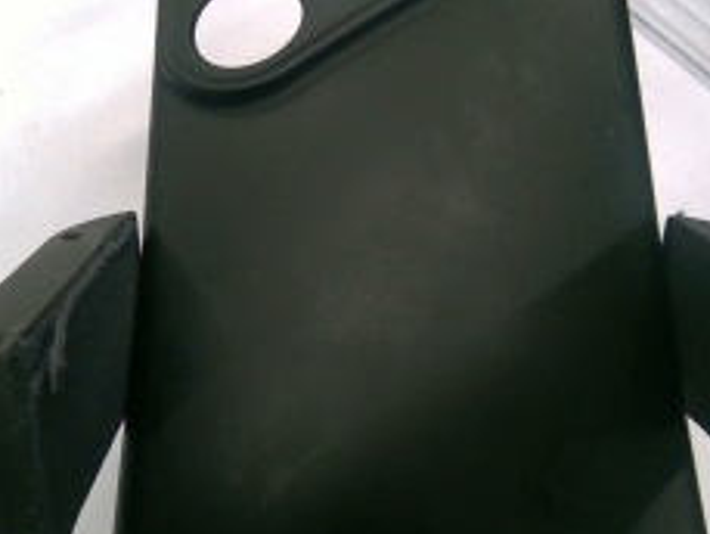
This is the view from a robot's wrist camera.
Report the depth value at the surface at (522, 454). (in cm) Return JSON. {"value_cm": 7.5}
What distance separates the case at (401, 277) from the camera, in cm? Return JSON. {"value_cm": 8.1}
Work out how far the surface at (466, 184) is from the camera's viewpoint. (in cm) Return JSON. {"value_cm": 8.4}
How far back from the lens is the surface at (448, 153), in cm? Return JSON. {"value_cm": 8.5}
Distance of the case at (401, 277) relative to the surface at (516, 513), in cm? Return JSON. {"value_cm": 2.9}
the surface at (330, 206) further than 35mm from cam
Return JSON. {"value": true}
